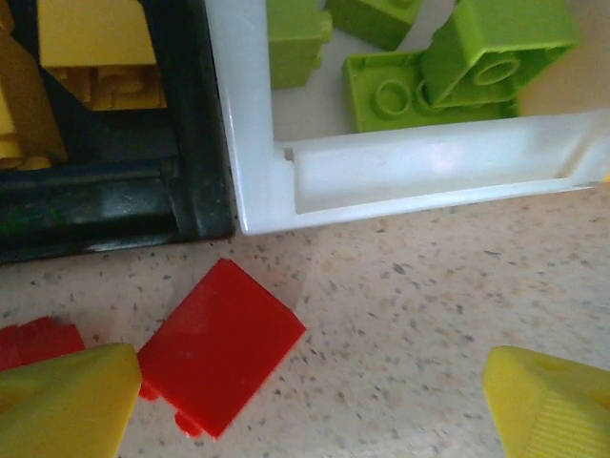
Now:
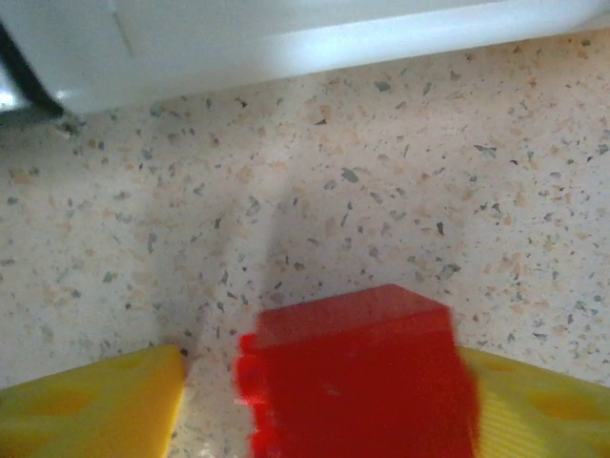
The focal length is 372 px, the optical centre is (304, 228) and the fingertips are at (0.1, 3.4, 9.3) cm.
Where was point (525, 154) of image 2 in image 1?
[520, 257]
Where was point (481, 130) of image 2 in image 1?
[490, 240]
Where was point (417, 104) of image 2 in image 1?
[447, 220]
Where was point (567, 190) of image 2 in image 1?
[550, 285]
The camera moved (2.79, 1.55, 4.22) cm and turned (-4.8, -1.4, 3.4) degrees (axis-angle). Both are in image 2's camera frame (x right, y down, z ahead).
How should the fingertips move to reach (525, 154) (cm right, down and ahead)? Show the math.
Same point in image 1: (520, 257)
Lens distortion: small
With the camera's turn undone = (520, 257) rotated by (4.8, 1.4, -3.4) degrees = (532, 213)
Parallax in y = 213 − 154 = 59 px
Pixels from centre = 213 − 228 = -15 px
Depth = (focal length × move down − pixels from centre × move ahead) / parallax = (372 × 1.55 − (-15) × 4.22) / 59 = (576.6 − (-63.3)) / 59 = 639.9 / 59 = 10.8 cm
Right of the camera = (x − centre x) × depth / focal length = (525 − 304) × 10.8 / 372 = 6.4 cm
Down from the camera = (y − centre y) × depth / focal length = (154 − 228) × 10.8 / 372 = -2.1 cm
Offset = (right, down, depth) − fingertips = (6.4, -2.1, 10.8) − (0.1, 3.4, 9.3) = (6.3, -5.5, 1.5) cm
Between the fingers? no
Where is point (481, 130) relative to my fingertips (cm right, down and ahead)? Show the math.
Same point in image 1: (490, 240)
Lens distortion: small
With the camera's turn undone = (490, 240) rotated by (4.8, 1.4, -3.4) degrees = (501, 197)
Parallax in y = 197 − 130 = 67 px
Pixels from centre = 197 − 228 = -31 px
Depth = (focal length × move down − pixels from centre × move ahead) / parallax = (372 × 1.55 − (-31) × 4.22) / 67 = (576.6 − (-130.82)) / 67 = 707.42 / 67 = 10.6 cm
Right of the camera = (x − centre x) × depth / focal length = (481 − 304) × 10.6 / 372 = 5.0 cm
Down from the camera = (y − centre y) × depth / focal length = (130 − 228) × 10.6 / 372 = -2.8 cm
Offset = (right, down, depth) − fingertips = (5.0, -2.8, 10.6) − (0.1, 3.4, 9.3) = (4.9, -6.2, 1.3) cm
Between the fingers? no
